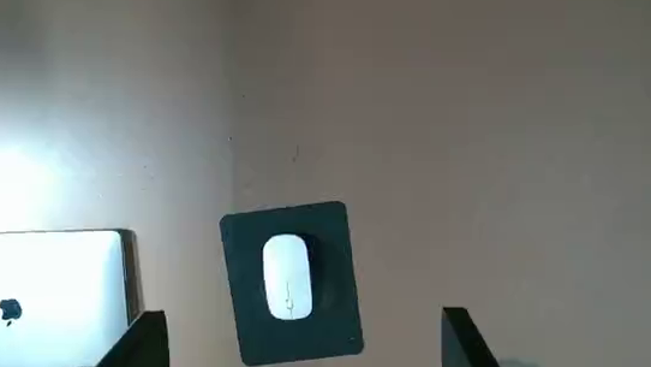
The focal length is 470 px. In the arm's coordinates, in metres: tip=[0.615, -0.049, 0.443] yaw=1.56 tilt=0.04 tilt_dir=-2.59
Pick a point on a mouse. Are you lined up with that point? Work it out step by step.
Mouse: at (287, 276)
Where the gripper would land: (336, 162)
Error right in the picture ~ -0.062 m
Error up in the picture ~ -0.143 m
Picture right, in the arm's axes = (cos(yaw), sin(yaw)) = (cos(1.56), sin(1.56)) = (0.011, 1.000)
Picture up, in the arm's axes = (-sin(yaw), cos(yaw)) = (-1.000, 0.011)
Move = error right * picture right + error up * picture up = -0.062 * (0.011, 1.000) + (-0.143) * (-1.000, 0.011) = (0.142, -0.064) m
Goal = tip + move = (0.615, -0.049) + (0.142, -0.064) = (0.757, -0.113) m
Distance to move = sqrt(0.142**2 + (-0.064)**2) = 0.156 m
Lined up (within 0.02 m)? 0.156 >= 0.02, so no
